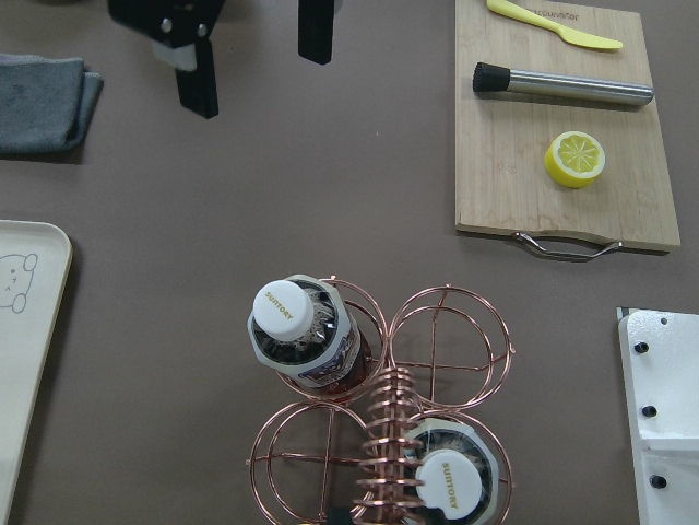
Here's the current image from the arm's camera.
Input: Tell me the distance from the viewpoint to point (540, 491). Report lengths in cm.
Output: 45.1
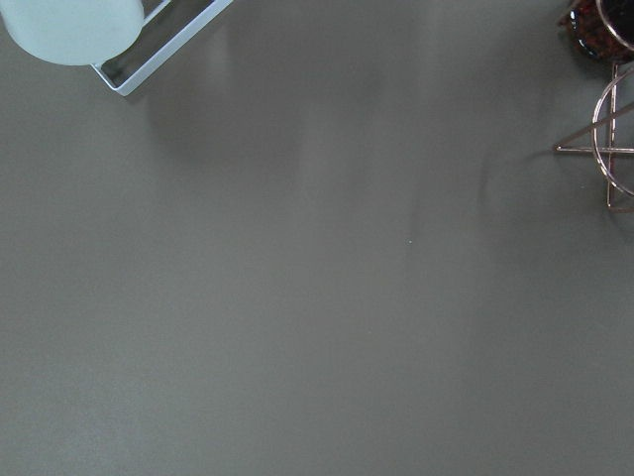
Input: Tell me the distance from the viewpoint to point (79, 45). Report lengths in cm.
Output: 26.1
